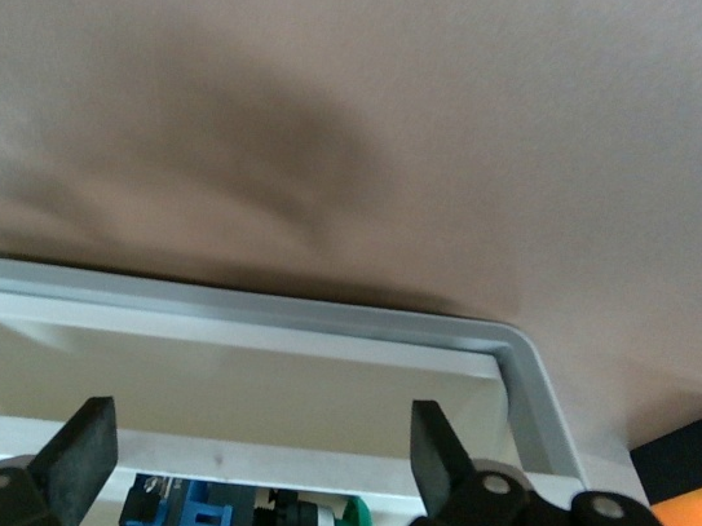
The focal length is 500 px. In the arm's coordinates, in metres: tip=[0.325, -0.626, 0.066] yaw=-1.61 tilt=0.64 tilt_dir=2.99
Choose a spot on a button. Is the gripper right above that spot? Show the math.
Button: at (254, 522)
Spot straight below the gripper: (283, 263)
Offset right in the picture ≈ -0.002 m
Offset up in the picture ≈ -0.024 m
Picture right, in the arm's axes = (cos(yaw), sin(yaw)) = (cos(-1.61), sin(-1.61)) = (-0.039, -0.999)
Picture up, in the arm's axes = (-sin(yaw), cos(yaw)) = (0.999, -0.039)
Move = offset right × picture right + offset up × picture up = -0.002 × (-0.039, -0.999) + (-0.024) × (0.999, -0.039) = (-0.024, 0.003) m
Target = tip + move = (0.325, -0.626) + (-0.024, 0.003) = (0.301, -0.623) m
Distance to move = √((-0.024)² + 0.003²) = 0.024 m
Lined up (within 0.02 m)? 0.024 ≥ 0.02, so no
